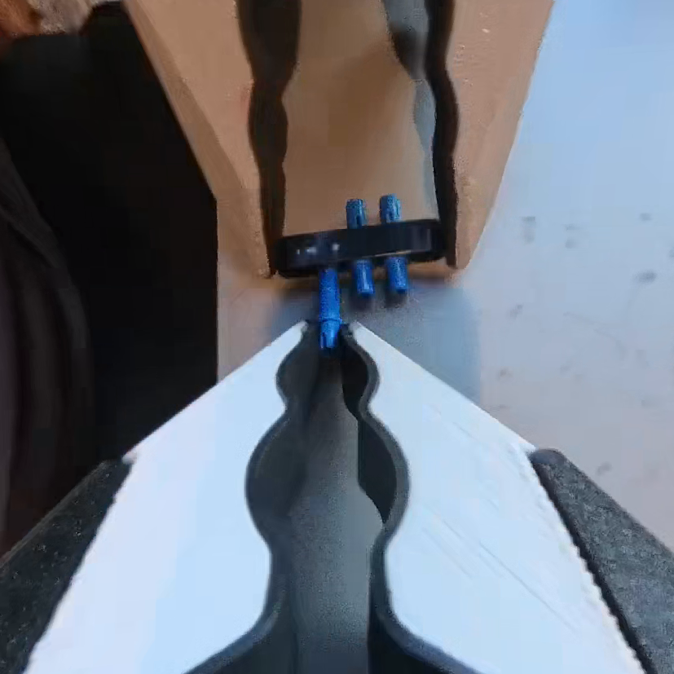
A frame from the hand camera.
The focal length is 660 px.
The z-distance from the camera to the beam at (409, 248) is 15.2 cm.
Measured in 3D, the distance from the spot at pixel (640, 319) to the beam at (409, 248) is 5.5 cm.
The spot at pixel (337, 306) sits 15.2 cm from the camera.
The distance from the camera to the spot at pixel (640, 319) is 15.0 cm.
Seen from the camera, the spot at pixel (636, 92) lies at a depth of 16.7 cm.
